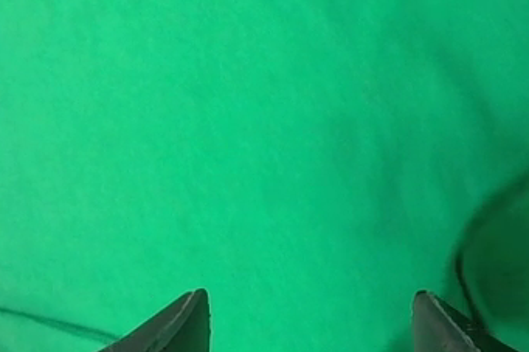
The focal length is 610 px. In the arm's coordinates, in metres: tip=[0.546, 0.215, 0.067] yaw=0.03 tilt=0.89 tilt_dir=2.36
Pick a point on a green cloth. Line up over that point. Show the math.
Green cloth: at (248, 76)
Where the gripper would land: (411, 259)
Gap right in the picture ≈ -0.063 m
Gap up in the picture ≈ 0.052 m
Picture right, in the arm's axes = (cos(yaw), sin(yaw)) = (cos(0.03), sin(0.03)) = (1.000, 0.030)
Picture up, in the arm's axes = (-sin(yaw), cos(yaw)) = (-0.030, 1.000)
Move = gap right × picture right + gap up × picture up = -0.063 × (1.000, 0.030) + 0.052 × (-0.030, 1.000) = (-0.065, 0.050) m
Goal = tip + move = (0.546, 0.215) + (-0.065, 0.050) = (0.481, 0.265) m
Distance to move = √((-0.065)² + 0.050²) = 0.082 m
Lined up already (within 0.02 m)? 0.082 ≥ 0.02, so no
